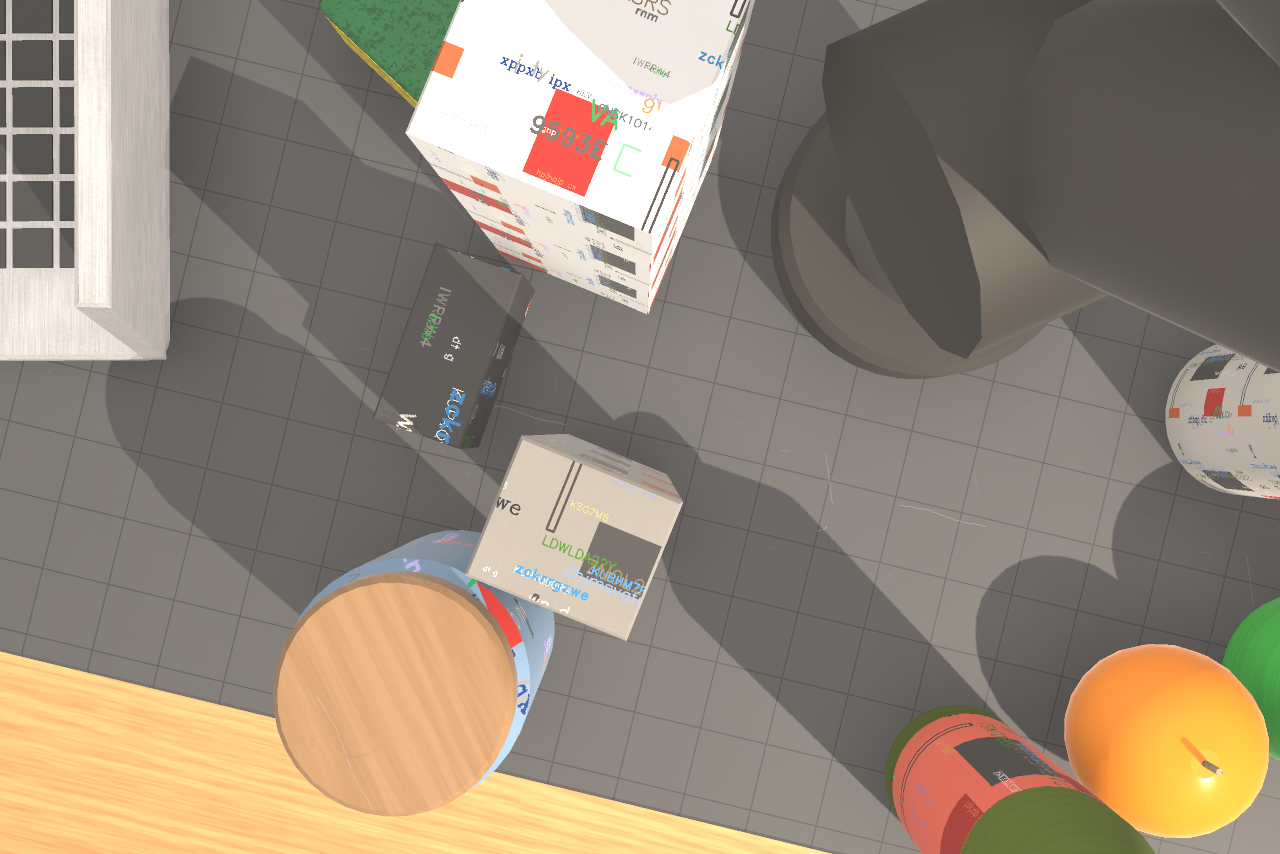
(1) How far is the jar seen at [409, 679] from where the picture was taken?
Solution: Roughly 349 mm
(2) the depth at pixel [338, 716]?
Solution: Roughly 349 mm
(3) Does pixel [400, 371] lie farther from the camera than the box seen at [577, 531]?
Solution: Yes
